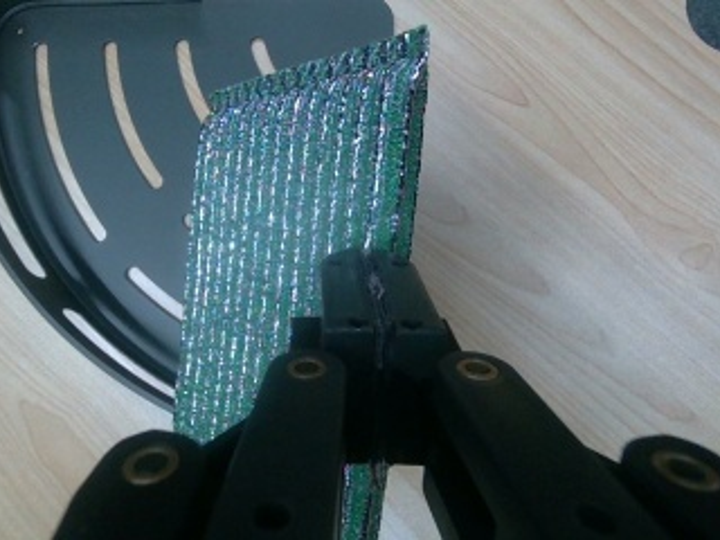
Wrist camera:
the spot at (x=379, y=457) compared to the spot at (x=518, y=147), nearer - the spot at (x=379, y=457)
sensor-to-spot at (x=649, y=185) distance - 24 cm
spatial distance the spot at (x=649, y=185) to the spot at (x=176, y=201) - 23 cm
the spot at (x=32, y=358) depth value - 24 cm
distant one of the spot at (x=282, y=203), the spot at (x=7, y=358) - the spot at (x=7, y=358)
the spot at (x=176, y=201) distance from lens - 24 cm
